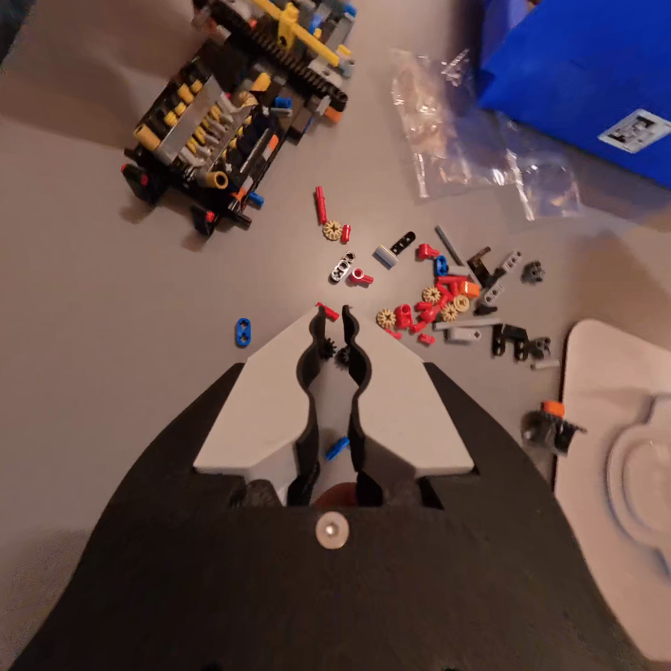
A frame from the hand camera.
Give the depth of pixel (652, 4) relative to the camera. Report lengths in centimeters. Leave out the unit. 15.8
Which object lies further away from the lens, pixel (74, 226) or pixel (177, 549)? pixel (74, 226)
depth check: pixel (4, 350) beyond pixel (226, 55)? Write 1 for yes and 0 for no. 0
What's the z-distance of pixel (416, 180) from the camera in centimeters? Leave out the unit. 21.0
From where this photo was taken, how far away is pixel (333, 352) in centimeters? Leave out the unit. 16.8
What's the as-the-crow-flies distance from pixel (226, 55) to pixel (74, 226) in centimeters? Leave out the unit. 13.6
